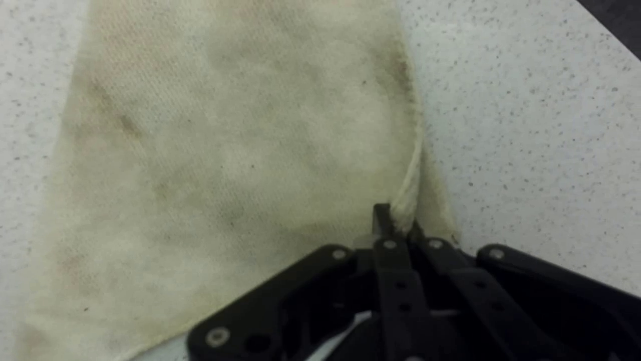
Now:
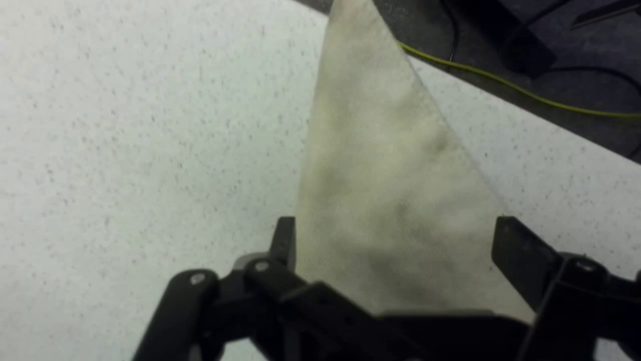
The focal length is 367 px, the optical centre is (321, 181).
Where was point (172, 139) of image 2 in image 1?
out of view
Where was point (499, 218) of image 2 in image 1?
on the gripper
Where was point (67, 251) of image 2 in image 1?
out of view
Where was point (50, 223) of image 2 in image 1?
out of view
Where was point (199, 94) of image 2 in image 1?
out of view
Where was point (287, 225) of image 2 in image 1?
on the gripper
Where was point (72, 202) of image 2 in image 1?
out of view
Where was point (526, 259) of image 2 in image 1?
on the gripper
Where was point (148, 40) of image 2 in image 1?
out of view
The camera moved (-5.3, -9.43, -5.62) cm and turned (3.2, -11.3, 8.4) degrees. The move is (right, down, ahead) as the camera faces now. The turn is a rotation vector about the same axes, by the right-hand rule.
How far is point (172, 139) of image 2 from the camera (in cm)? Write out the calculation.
Same point in image 1: out of view, so can't triangulate
Depth by eye ≈ 23.6 cm
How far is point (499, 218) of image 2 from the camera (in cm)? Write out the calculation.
Same point in image 1: it moves with the camera, so can't triangulate
Depth by eye ≈ 15.7 cm
